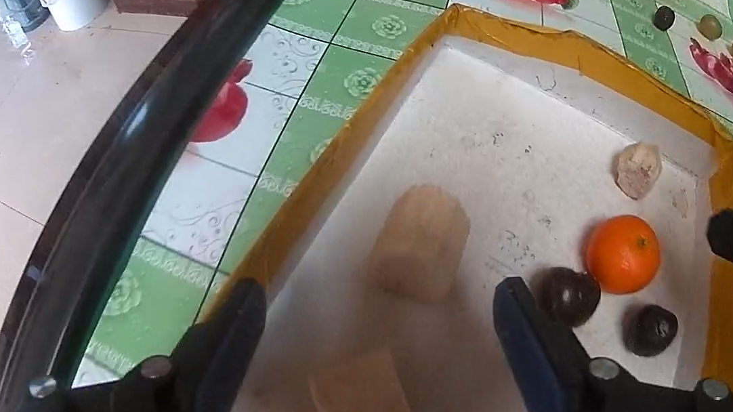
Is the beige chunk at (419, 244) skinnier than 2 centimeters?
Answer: No.
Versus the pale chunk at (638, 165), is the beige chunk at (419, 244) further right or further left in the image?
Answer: Left.
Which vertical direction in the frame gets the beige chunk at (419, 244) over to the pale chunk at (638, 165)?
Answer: Up.
